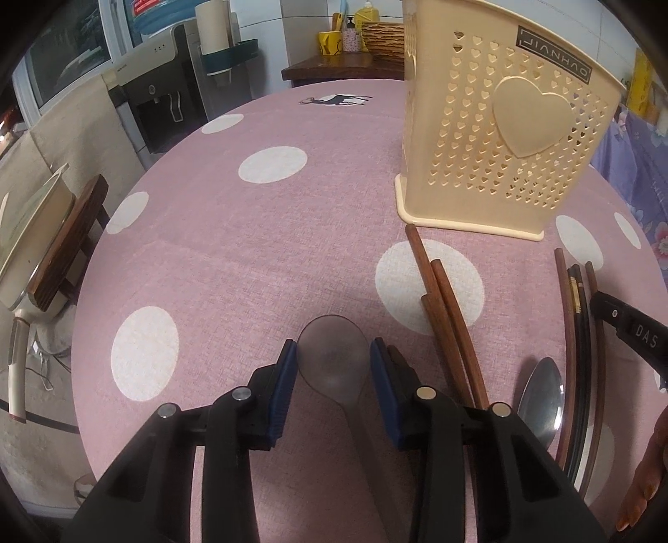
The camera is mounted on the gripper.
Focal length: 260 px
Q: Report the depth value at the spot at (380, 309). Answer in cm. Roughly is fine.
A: 14 cm
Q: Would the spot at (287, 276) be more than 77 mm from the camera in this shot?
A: Yes
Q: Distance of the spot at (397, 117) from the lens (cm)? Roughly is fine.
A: 28 cm
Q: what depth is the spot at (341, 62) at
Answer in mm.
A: 557 mm
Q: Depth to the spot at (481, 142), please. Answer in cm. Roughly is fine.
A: 11 cm
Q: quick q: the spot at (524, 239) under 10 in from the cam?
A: Yes
